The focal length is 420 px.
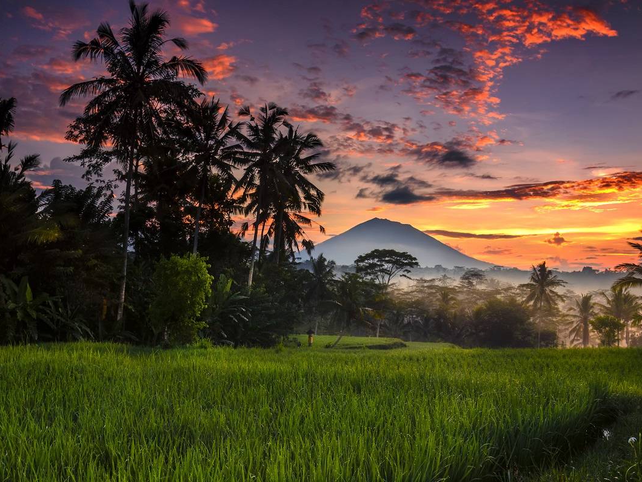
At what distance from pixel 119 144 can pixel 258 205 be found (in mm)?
9293

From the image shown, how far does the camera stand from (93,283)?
16.3 metres

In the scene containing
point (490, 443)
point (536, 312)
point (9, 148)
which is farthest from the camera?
point (536, 312)

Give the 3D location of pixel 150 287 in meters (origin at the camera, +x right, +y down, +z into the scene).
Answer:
(-7.94, 2.16, 19.55)

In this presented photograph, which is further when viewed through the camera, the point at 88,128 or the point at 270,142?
the point at 270,142

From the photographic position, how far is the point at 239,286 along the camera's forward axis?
922 inches

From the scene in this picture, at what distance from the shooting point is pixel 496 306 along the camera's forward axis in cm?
5352

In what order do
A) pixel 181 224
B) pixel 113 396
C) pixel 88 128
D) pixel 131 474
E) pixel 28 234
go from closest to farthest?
pixel 131 474 < pixel 113 396 < pixel 28 234 < pixel 88 128 < pixel 181 224

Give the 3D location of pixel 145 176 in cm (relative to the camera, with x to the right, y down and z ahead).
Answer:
(-1046, -381, 2504)

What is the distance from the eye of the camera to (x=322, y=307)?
40.4 metres

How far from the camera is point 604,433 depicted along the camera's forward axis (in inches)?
250

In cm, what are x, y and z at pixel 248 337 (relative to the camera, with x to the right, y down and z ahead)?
(-371, 489, 2134)

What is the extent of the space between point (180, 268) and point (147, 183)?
1289 centimetres

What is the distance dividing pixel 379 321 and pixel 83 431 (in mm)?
54712

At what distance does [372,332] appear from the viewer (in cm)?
6111

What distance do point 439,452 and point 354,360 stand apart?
9.01 metres

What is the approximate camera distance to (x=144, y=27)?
19.3 m

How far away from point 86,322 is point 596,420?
16741mm

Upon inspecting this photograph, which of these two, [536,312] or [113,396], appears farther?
[536,312]

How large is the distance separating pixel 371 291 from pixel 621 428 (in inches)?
1656

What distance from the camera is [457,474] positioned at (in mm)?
4009

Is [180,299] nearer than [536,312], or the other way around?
[180,299]

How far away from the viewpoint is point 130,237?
2598 centimetres
